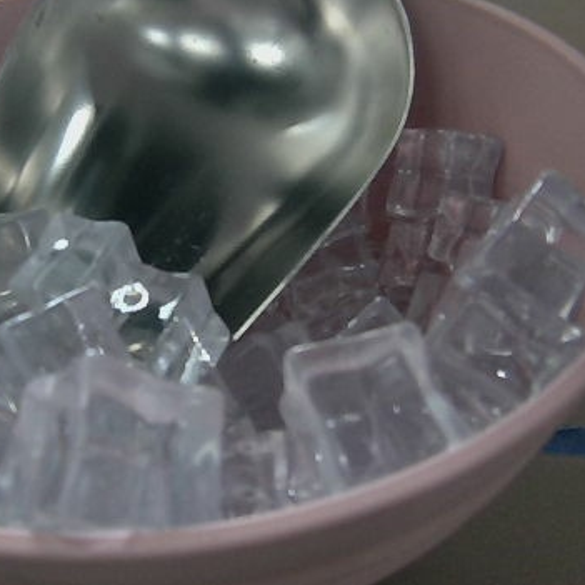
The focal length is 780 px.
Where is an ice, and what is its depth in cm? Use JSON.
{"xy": [119, 442], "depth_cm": 11.0}
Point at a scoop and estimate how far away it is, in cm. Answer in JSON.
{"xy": [200, 87], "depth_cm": 20.3}
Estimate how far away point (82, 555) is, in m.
0.11
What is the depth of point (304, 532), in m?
0.12
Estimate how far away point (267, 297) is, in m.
0.19
